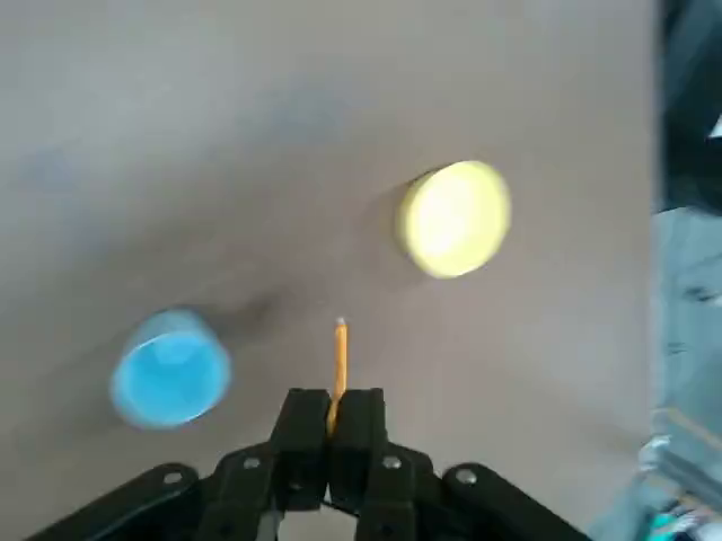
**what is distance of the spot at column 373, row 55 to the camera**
41.3 cm

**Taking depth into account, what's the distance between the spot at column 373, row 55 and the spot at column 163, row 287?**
29.1 cm

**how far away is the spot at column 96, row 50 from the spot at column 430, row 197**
32.3 cm

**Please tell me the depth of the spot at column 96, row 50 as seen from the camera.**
32.1 cm

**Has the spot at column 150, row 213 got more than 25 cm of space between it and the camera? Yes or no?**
Yes

